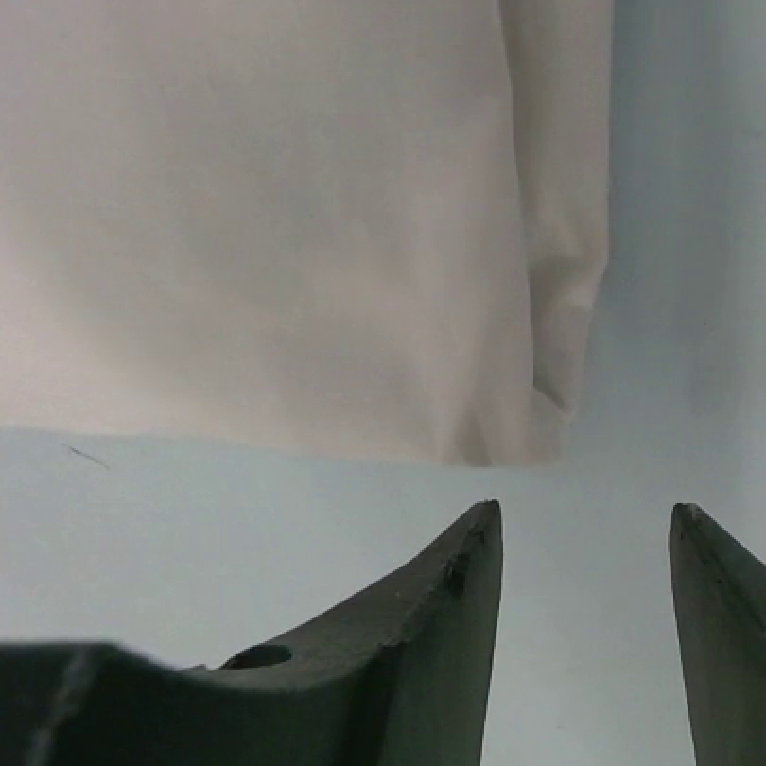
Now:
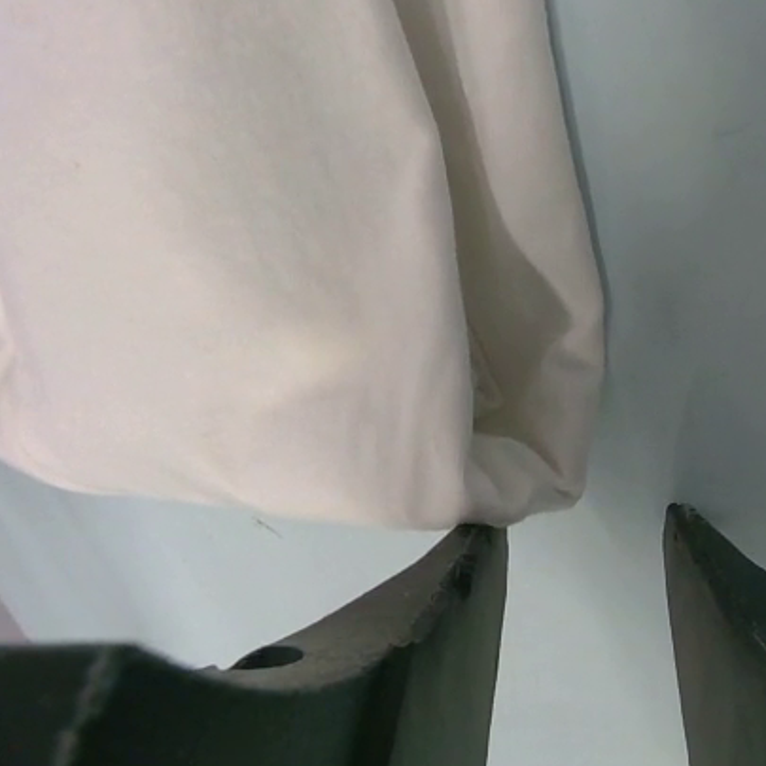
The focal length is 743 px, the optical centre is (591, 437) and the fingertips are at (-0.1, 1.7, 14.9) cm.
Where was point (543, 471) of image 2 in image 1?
[553, 412]
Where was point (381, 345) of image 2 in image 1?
[437, 280]
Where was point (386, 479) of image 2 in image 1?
[435, 416]
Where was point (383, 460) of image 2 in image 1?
[431, 396]
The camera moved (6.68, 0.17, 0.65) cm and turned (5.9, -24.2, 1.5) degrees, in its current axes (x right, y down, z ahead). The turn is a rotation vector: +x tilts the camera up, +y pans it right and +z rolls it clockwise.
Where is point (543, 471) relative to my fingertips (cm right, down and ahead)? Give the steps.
In image 1: (553, 412)
Lens distortion: small
Without the rotation = (553, 412) rotated by (-5.9, 24.2, -1.5) degrees = (881, 487)
Parallax in x = 881 - 543 = 338 px
Pixels from centre = 881 - 591 = 290 px
Depth = (focal length × move right - pixels from centre × move ahead) / parallax = (743 × 6.68 - 290 × 0.65) / 338 = (4963.24 - 188.5) / 338 = 4774.74 / 338 = 14.1 cm
Right of the camera = (x - centre x) × depth / focal length = (543 - 591) × 14.1 / 743 = -0.9 cm
Down from the camera = (y - centre y) × depth / focal length = (471 - 437) × 14.1 / 743 = 0.6 cm
Offset = (right, down, depth) - fingertips = (-0.9, 0.6, 14.1) - (-0.1, 1.7, 14.9) = (-0.8, -1.1, -0.8) cm
Between the fingers? maybe
